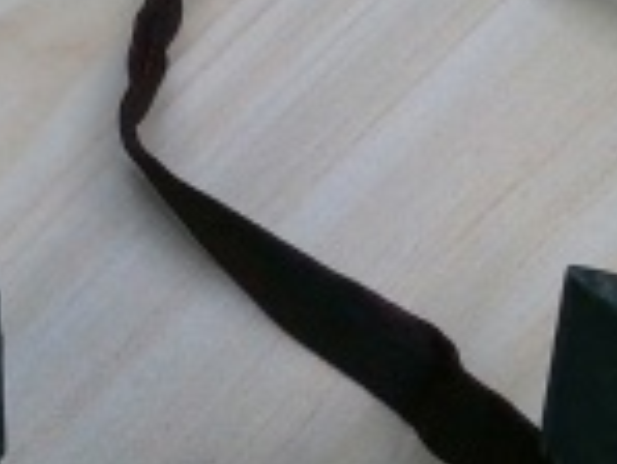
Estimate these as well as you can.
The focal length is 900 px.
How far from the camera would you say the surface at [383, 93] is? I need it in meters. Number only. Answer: 0.165
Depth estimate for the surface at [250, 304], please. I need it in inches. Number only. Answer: 5.7
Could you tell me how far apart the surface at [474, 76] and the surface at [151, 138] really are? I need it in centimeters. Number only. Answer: 5.9
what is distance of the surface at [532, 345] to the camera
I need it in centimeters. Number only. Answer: 14.6
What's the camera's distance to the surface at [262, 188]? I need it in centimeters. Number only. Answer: 15.5
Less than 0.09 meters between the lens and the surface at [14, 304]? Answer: No
